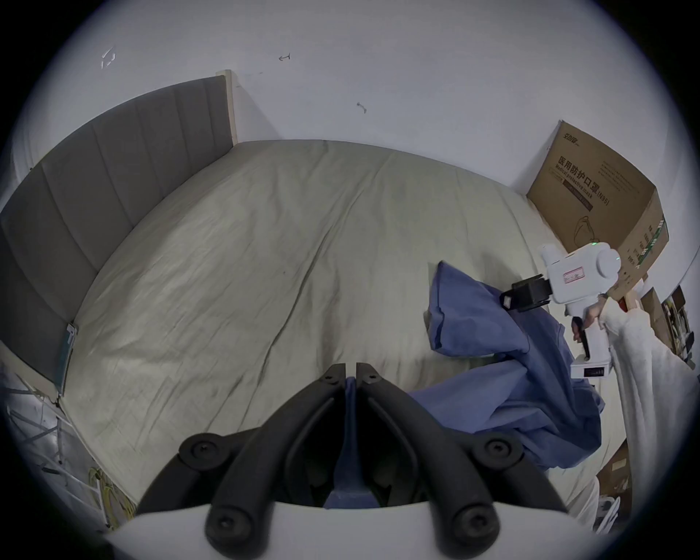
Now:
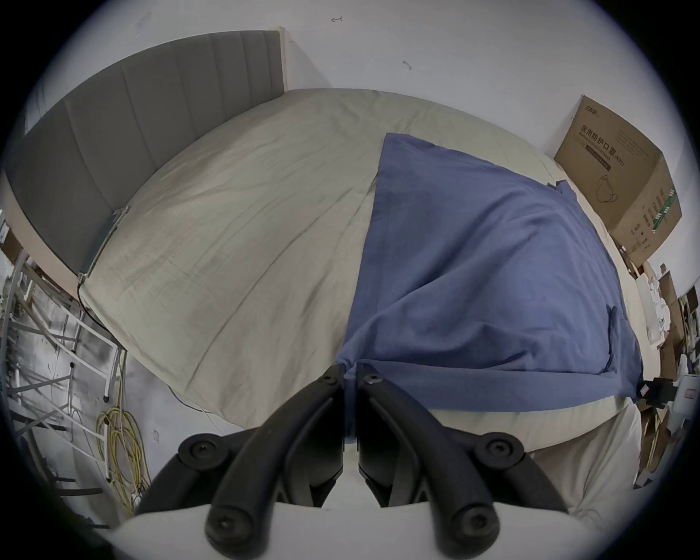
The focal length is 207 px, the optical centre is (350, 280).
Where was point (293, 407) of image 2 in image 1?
on the gripper
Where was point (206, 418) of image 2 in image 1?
out of view
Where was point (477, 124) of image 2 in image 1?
[439, 176]
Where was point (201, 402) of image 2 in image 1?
out of view
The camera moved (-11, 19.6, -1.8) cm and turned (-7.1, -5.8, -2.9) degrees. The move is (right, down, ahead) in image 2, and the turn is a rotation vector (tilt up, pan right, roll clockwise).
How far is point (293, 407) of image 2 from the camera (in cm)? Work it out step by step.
In image 1: it moves with the camera, so can't triangulate
Depth ≈ 6.8 cm
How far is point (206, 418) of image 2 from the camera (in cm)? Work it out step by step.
In image 1: out of view, so can't triangulate
Depth ≈ 11.0 cm
